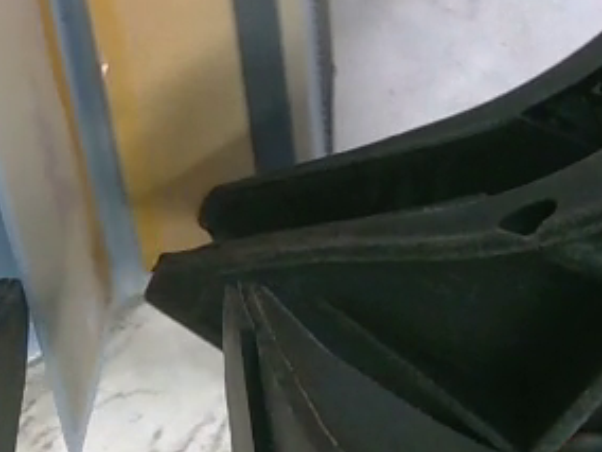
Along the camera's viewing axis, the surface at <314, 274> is 0.16 metres out.
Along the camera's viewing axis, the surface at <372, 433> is 0.08 metres out.
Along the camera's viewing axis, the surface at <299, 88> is 0.22 metres out.
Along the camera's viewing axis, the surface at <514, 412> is 0.16 metres out.
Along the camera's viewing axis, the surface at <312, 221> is 0.20 metres out.
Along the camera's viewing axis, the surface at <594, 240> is 0.14 metres out.
